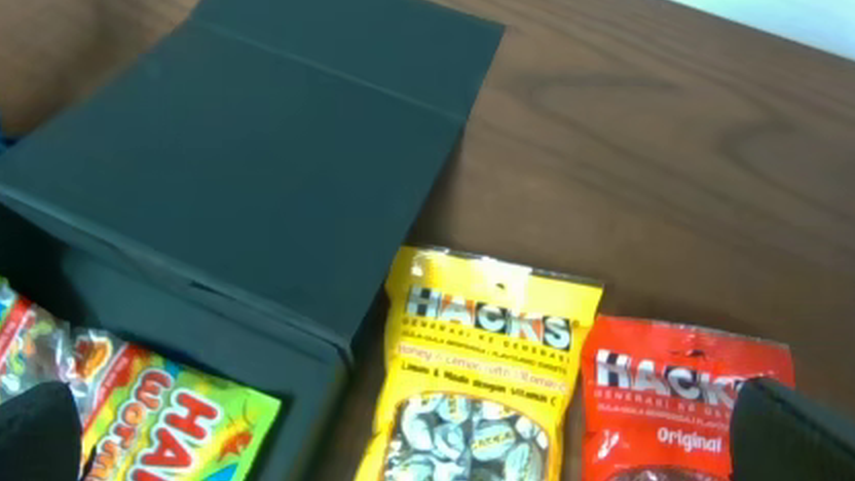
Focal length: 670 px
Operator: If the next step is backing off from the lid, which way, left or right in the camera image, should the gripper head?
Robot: Right
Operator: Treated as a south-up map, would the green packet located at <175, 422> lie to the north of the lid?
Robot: Yes
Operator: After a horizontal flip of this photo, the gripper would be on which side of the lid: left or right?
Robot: Left
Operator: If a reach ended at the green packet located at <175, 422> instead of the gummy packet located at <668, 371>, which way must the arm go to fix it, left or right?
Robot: Right
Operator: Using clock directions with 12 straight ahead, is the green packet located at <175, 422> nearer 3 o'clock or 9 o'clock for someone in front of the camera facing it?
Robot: 3 o'clock
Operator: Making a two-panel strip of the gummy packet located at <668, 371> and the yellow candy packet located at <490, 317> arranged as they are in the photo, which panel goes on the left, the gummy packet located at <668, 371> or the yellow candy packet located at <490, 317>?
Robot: The yellow candy packet
